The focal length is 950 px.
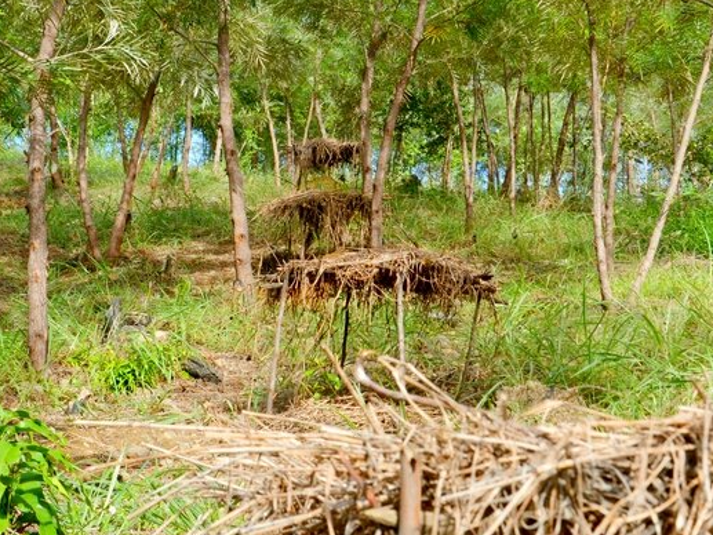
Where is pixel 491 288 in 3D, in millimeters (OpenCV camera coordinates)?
(968, 152, 6853)

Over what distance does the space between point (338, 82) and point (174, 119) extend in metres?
5.40

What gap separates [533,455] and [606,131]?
24446 millimetres

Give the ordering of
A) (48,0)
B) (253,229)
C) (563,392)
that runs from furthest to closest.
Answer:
(253,229) > (48,0) > (563,392)

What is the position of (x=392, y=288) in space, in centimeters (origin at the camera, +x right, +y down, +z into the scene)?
(25, 15, 680)

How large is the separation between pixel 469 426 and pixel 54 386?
602cm

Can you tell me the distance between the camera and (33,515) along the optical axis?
4.26m

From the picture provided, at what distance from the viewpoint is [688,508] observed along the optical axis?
1445mm

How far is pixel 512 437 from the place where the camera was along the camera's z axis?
4.92ft

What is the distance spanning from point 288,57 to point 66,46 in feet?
22.2

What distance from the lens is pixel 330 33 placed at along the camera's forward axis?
14.0m

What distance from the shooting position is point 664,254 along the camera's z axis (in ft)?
42.3

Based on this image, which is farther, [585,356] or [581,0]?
[581,0]

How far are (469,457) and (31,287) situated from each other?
20.2 ft

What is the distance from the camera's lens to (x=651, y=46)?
11098 millimetres

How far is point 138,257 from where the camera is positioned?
12.6 metres

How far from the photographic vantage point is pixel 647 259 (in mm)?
9655

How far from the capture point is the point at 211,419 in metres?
6.63

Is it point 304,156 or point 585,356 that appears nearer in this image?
point 585,356

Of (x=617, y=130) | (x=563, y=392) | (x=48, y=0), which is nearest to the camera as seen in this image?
(x=563, y=392)

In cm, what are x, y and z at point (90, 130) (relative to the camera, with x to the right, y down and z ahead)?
(-717, -369, 2510)

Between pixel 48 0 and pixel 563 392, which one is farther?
pixel 48 0

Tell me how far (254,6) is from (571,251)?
534cm
